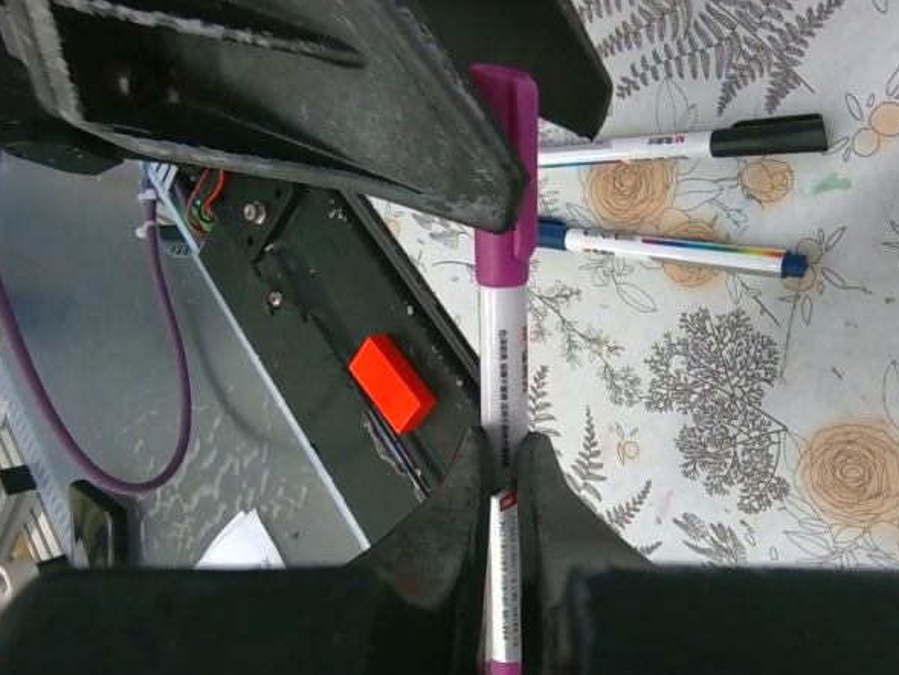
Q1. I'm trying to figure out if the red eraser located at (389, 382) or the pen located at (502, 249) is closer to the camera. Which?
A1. pen

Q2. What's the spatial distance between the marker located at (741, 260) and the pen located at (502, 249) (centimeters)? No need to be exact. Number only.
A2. 15

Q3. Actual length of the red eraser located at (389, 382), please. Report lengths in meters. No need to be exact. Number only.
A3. 0.05

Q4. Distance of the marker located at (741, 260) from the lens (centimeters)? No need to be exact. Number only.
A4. 25

